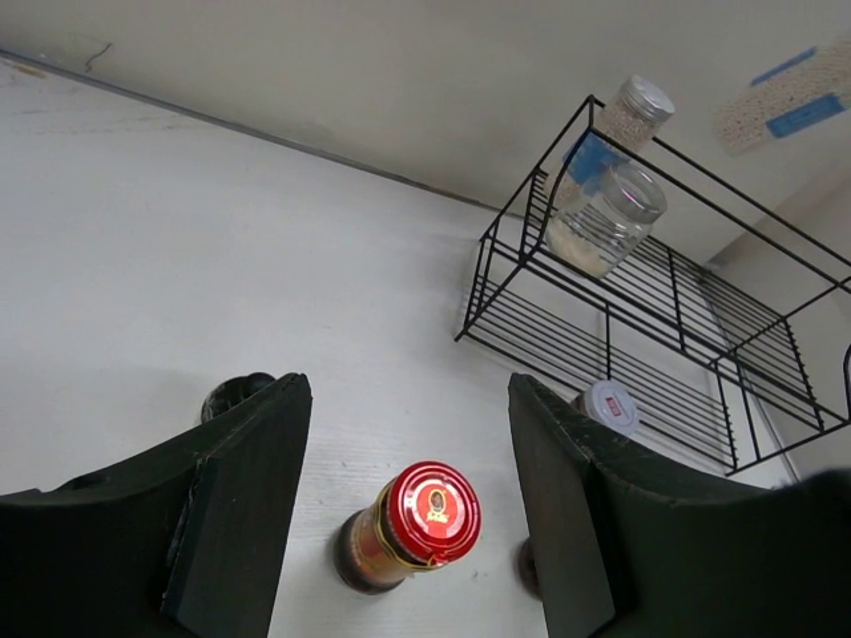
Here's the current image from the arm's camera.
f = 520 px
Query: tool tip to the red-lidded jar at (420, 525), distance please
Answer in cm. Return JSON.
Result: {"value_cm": 20.4}
